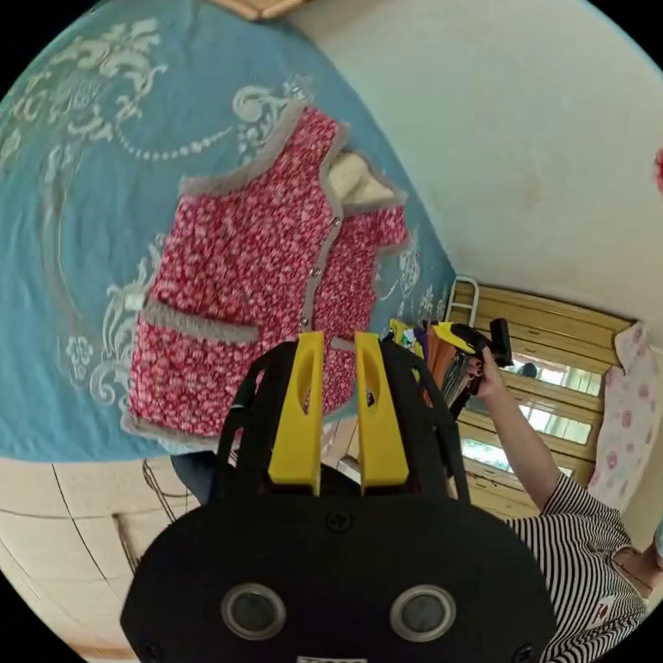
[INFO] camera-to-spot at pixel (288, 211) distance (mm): 366
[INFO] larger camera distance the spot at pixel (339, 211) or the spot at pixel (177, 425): spot at pixel (339, 211)
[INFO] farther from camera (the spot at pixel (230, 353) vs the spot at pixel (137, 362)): spot at pixel (230, 353)
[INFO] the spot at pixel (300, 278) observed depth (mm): 423
